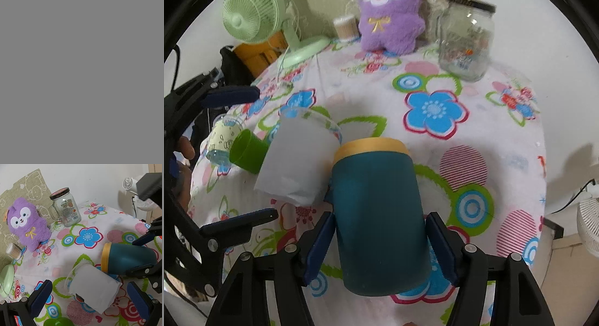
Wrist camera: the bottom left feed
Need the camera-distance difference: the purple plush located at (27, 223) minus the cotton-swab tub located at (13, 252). -0.05 m
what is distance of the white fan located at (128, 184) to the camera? 0.40 m
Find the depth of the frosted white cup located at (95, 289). 0.11 m
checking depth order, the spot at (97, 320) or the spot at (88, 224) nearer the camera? the spot at (97, 320)
